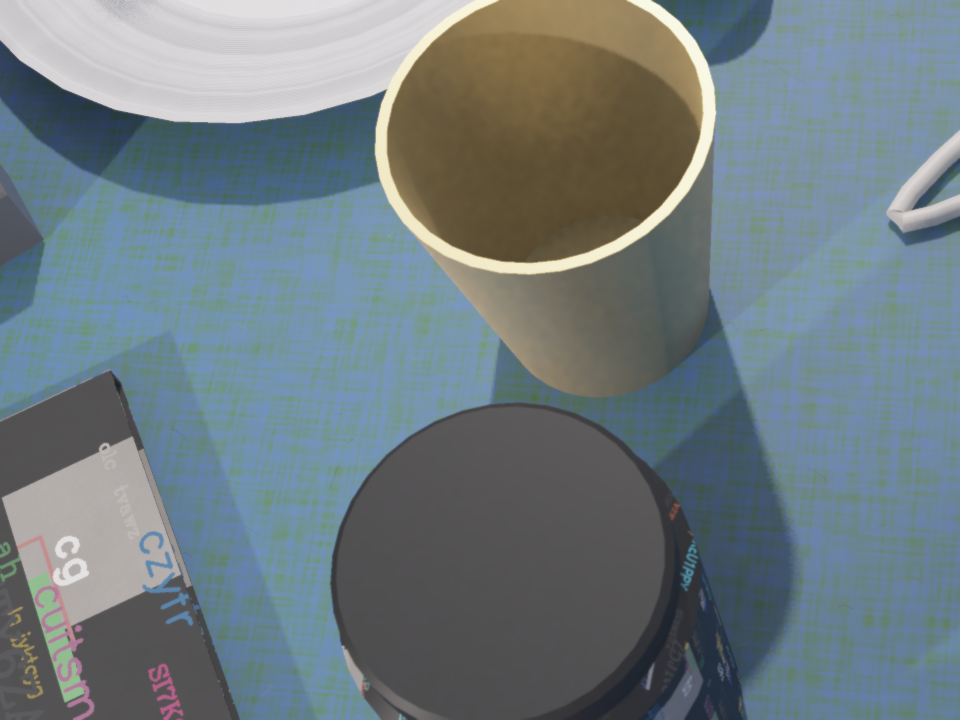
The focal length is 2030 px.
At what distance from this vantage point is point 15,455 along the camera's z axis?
2.099 feet

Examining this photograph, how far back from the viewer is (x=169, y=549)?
0.613 metres

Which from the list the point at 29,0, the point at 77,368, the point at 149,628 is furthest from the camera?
the point at 29,0

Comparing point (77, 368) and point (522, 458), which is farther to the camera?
point (77, 368)

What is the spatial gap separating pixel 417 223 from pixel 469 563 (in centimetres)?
10.8

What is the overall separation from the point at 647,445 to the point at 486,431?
138mm

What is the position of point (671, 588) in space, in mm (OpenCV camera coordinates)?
(43, 51, 453)

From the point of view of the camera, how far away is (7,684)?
1.986ft

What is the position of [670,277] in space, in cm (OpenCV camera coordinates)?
(5.2, -2.2, 55.4)

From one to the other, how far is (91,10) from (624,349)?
0.251 m

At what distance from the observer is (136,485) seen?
0.626 meters

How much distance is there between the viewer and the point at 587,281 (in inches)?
20.76

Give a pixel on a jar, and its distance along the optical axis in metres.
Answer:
[526,579], 0.459 metres

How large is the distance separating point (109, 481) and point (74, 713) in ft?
0.242

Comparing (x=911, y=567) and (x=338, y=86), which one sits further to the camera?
(x=338, y=86)

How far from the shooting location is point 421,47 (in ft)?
1.829

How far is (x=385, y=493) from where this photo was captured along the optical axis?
0.476 m

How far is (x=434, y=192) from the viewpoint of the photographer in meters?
0.578
